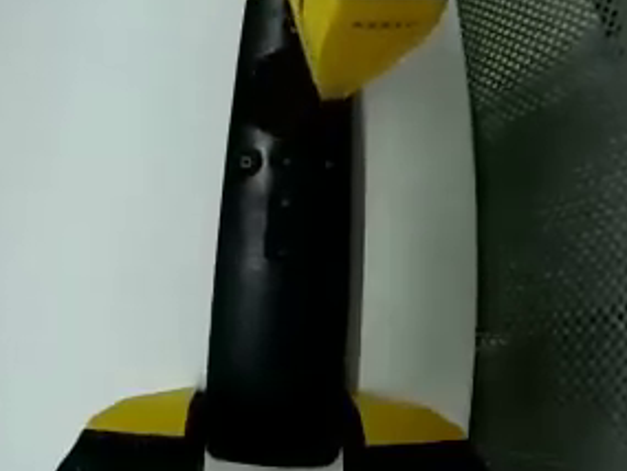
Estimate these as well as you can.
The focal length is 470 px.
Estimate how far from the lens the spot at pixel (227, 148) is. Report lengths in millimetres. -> Roughly 144 millimetres.
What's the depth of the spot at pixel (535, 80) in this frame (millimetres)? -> Roughly 154 millimetres from the viewpoint.
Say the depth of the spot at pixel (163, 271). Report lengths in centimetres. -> About 14.0 centimetres.
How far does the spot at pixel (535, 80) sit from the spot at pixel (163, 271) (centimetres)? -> Around 14.8 centimetres.
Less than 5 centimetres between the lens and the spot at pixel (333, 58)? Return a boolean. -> False
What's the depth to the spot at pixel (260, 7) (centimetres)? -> Looks like 15.1 centimetres.
